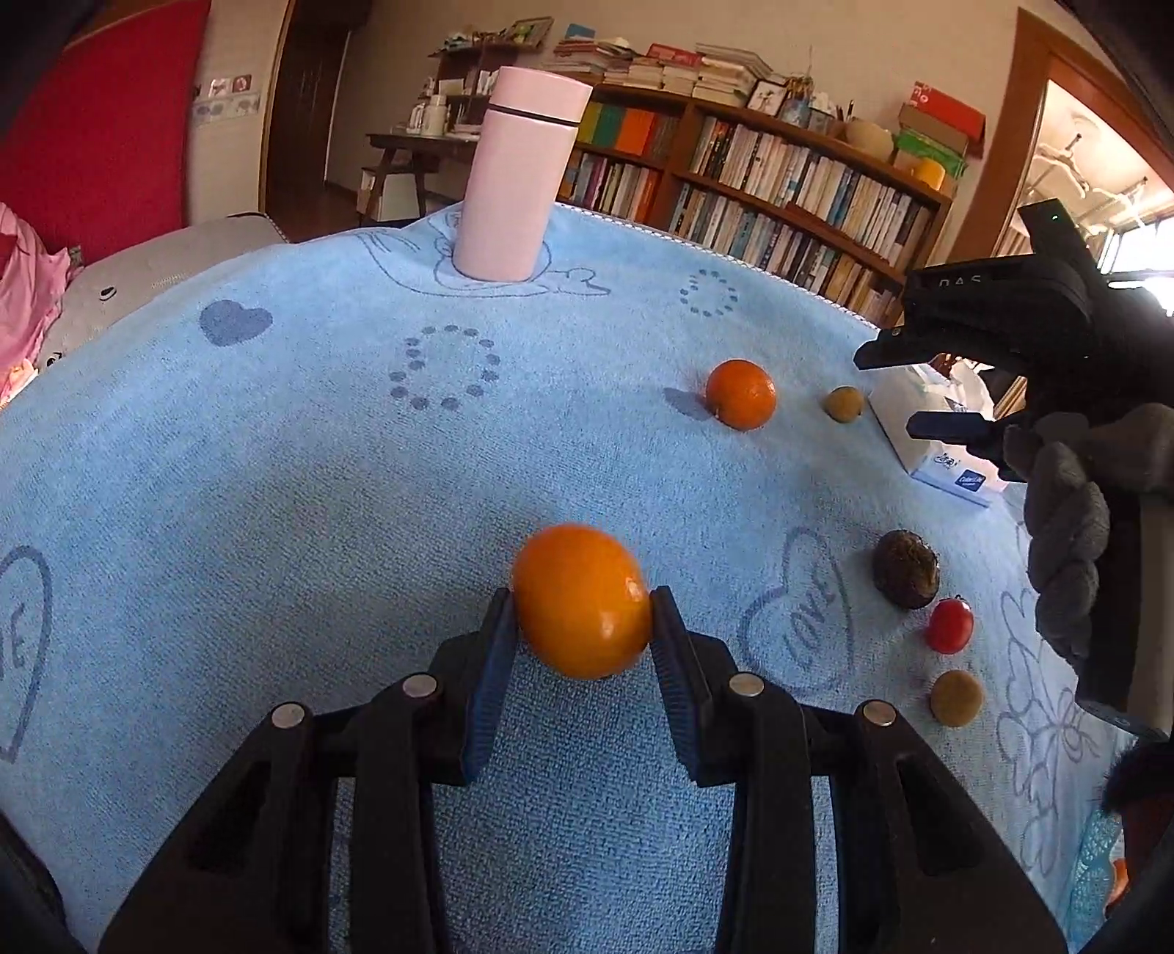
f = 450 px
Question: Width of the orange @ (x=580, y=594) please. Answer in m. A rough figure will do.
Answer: 0.03 m

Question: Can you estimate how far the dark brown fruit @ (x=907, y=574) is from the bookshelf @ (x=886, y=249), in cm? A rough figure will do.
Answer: 117 cm

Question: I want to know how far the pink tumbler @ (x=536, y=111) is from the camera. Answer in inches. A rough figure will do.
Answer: 8 in

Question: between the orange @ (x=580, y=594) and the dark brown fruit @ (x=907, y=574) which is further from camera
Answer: the dark brown fruit

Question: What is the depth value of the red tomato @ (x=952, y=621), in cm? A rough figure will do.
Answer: 15 cm

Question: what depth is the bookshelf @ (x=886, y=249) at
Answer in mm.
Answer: 872 mm

